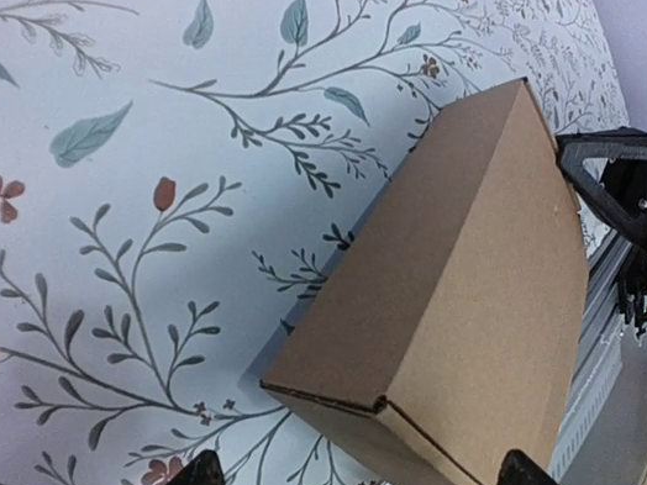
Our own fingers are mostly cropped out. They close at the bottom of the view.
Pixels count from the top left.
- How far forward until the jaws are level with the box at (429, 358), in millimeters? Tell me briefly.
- Still 24 mm.
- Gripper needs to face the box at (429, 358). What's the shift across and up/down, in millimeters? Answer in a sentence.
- The move is 17 mm to the right and 19 mm up.
